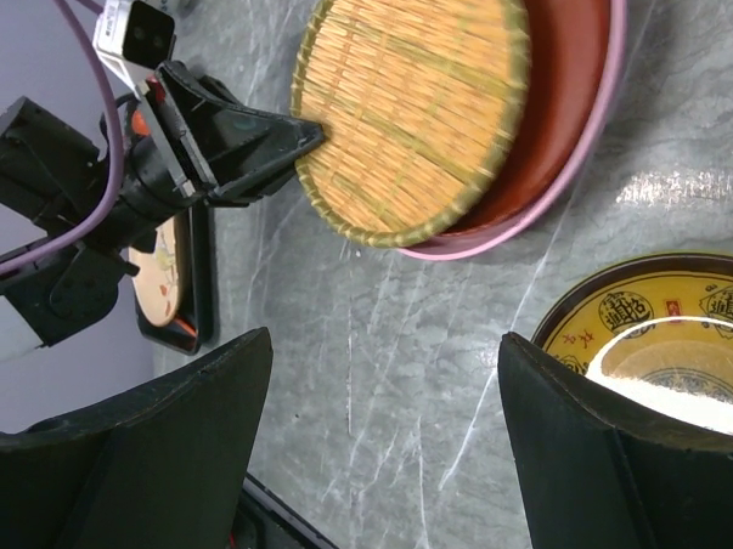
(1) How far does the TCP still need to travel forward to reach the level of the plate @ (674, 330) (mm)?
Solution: Looks like 31mm.
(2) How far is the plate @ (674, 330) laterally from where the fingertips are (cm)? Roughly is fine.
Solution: 12cm to the right, approximately.
